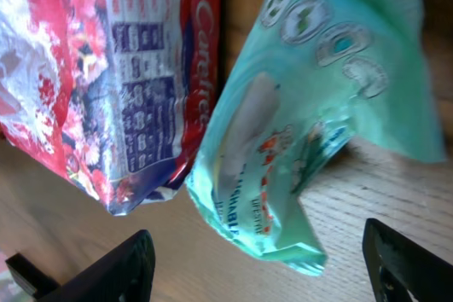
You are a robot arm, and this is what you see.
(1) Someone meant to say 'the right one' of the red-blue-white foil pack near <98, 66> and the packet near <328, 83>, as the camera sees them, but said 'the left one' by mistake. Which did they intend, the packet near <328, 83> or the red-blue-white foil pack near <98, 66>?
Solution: the packet
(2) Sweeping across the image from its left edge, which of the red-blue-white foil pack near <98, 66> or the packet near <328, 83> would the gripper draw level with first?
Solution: the red-blue-white foil pack
